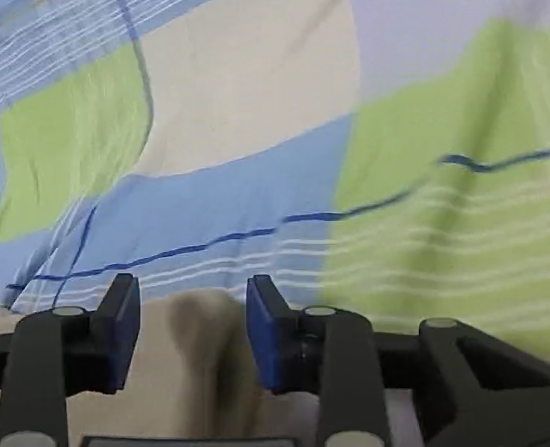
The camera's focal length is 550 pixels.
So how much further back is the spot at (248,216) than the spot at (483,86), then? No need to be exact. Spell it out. Two inches.
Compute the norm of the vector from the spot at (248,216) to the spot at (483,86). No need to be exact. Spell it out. Five inches.
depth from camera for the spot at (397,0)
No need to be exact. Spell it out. Twelve inches.
